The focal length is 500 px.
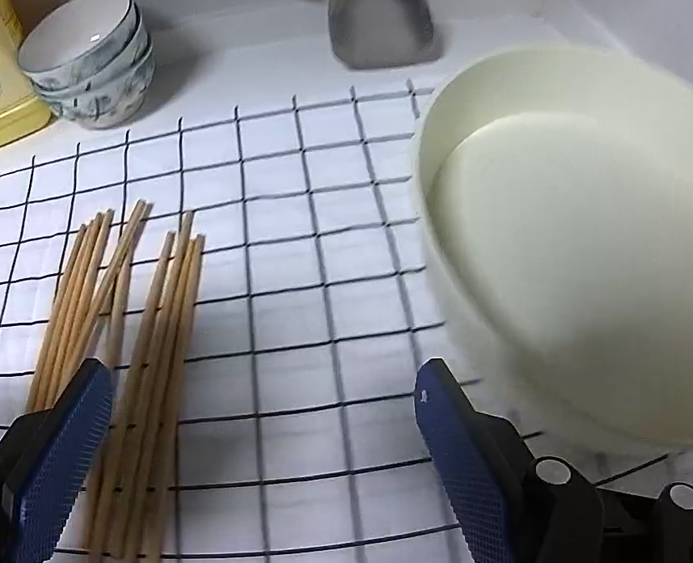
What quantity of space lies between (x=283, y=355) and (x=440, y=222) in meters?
0.125

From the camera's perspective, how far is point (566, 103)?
35.0cm

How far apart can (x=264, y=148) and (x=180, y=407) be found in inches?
7.98

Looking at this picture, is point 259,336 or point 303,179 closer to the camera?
point 259,336

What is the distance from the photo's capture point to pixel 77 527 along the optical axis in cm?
22.6

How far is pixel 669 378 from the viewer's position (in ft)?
0.801

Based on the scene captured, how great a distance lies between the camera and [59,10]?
35.3cm

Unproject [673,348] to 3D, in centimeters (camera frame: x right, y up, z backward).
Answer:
(20.1, -4.3, -25.4)

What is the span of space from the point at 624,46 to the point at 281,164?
34.9 centimetres

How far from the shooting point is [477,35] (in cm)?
46.1

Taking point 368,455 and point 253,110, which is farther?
point 253,110

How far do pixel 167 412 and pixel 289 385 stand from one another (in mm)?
72

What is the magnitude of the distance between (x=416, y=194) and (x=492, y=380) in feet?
0.344

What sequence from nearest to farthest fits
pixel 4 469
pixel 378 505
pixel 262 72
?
1. pixel 4 469
2. pixel 378 505
3. pixel 262 72

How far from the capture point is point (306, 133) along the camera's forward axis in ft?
1.212

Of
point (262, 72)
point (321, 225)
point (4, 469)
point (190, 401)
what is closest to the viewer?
point (4, 469)

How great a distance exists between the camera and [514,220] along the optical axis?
0.997 feet

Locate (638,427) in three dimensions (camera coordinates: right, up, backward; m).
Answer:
(0.163, -0.080, -0.231)

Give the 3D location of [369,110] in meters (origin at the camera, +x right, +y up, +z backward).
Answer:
(0.021, 0.133, -0.375)

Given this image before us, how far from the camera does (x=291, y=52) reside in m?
0.450

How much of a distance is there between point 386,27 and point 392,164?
5.17 inches

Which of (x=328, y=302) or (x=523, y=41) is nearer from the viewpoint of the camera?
(x=328, y=302)

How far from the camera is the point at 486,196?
314 mm
